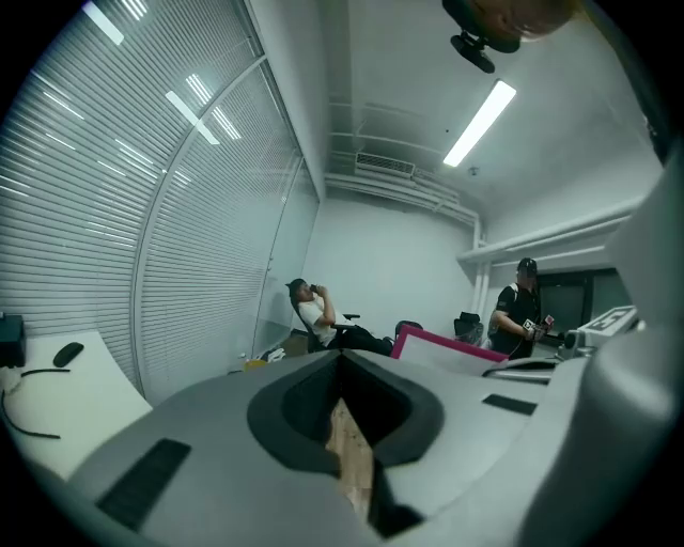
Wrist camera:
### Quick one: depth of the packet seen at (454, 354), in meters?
0.13 metres

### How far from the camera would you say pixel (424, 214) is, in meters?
2.64 metres

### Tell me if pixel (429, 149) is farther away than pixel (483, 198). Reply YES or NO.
NO

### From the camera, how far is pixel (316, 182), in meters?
2.08 metres

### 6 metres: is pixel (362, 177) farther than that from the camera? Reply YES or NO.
NO

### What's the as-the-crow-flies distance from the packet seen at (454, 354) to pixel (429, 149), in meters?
2.45 metres

